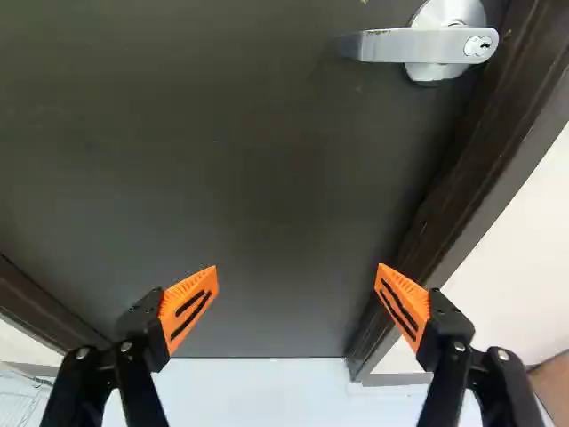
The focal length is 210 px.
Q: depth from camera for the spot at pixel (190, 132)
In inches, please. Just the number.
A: 12.1
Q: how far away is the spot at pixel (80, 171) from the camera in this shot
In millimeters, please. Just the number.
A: 344
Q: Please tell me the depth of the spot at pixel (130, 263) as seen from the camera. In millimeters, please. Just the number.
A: 509
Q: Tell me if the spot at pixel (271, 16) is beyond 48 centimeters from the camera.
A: No.
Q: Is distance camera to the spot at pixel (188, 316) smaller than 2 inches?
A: No.
